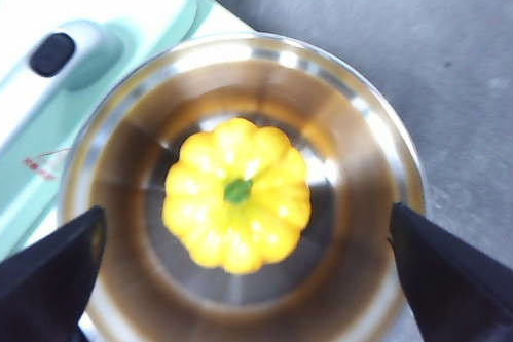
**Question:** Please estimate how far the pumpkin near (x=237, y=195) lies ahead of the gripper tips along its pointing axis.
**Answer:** Approximately 9.0 cm.

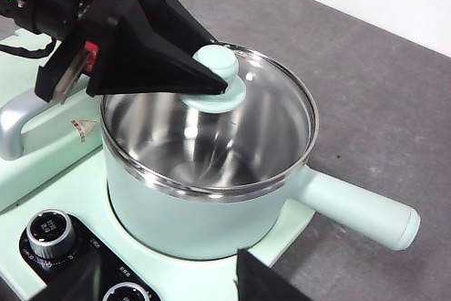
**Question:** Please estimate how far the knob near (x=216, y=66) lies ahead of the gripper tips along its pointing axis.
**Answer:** Approximately 16.8 cm.

